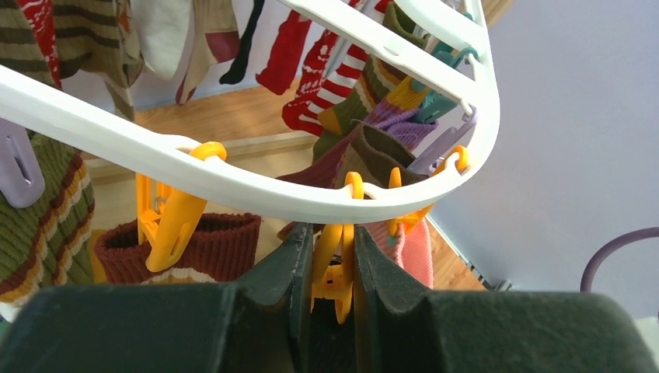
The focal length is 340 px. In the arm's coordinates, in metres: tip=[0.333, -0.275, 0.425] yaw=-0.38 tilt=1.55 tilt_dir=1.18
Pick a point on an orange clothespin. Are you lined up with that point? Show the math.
Orange clothespin: pixel (334, 272)
Going straight down, the gripper lands at: (333, 231)
Gap right in the picture ≈ 0.001 m
Gap up in the picture ≈ -0.019 m
Picture right, in the arm's axes = (cos(yaw), sin(yaw)) = (cos(-0.38), sin(-0.38)) = (0.929, -0.371)
Picture up, in the arm's axes = (-sin(yaw), cos(yaw)) = (0.371, 0.929)
Move = gap right * picture right + gap up * picture up = 0.001 * (0.929, -0.371) + (-0.019) * (0.371, 0.929) = (-0.006, -0.018) m
Goal = tip + move = (0.333, -0.275) + (-0.006, -0.018) = (0.327, -0.293) m
Length of the move = sqrt((-0.006)^2 + (-0.018)^2) = 0.019 m
Lined up (within 0.02 m)? 0.019 < 0.02, so yes
